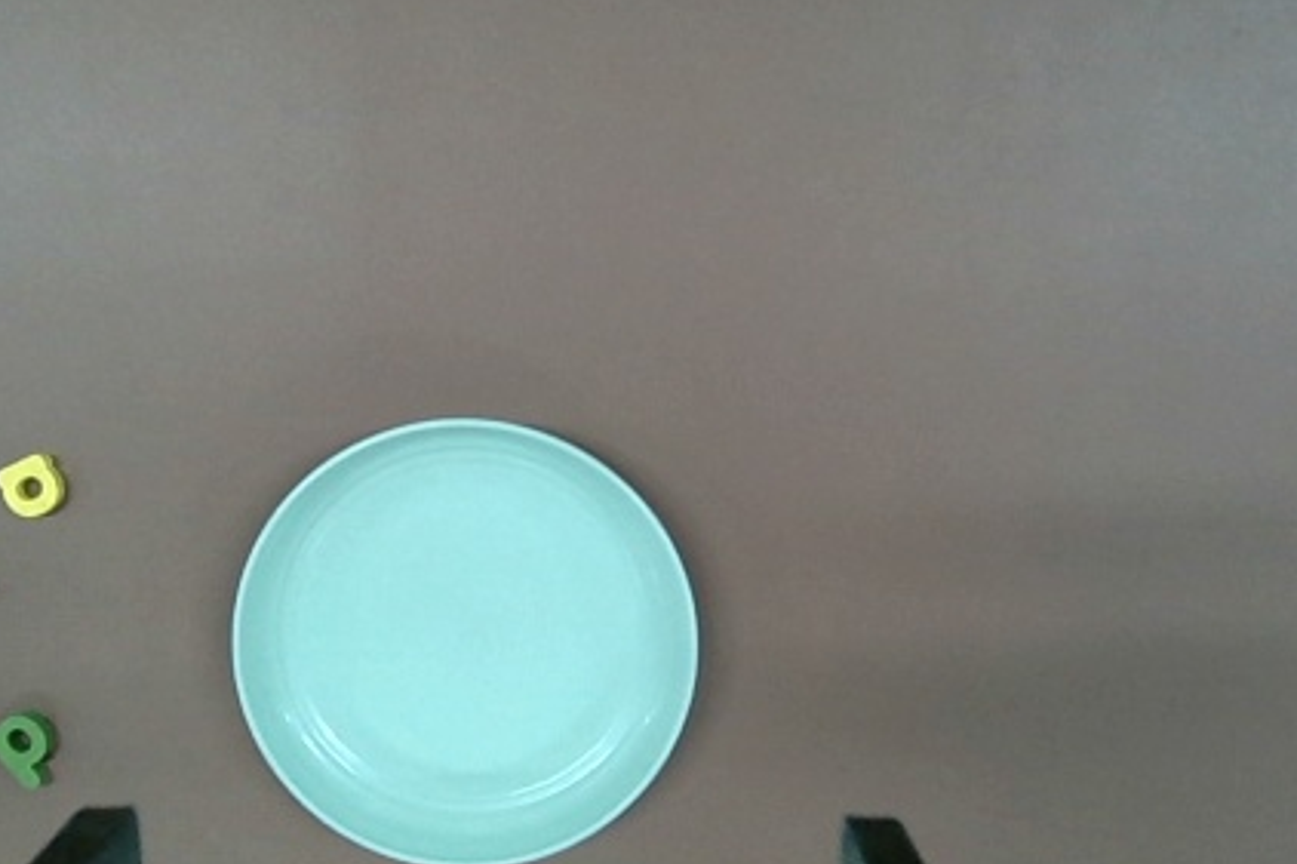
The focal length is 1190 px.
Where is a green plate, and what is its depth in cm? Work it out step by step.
Pixel: (462, 638)
Opposite edges: (232, 644), (699, 644)
Apparent size = 699 - 232 = 467 px
Actual size ≈ 19.9 cm
Distance from the camera = focal length × actual size / apparent size = 1190 × 19.9 / 467 = 50.7 cm
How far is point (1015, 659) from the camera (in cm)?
53.3
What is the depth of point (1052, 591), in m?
0.529
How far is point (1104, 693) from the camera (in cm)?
53.4
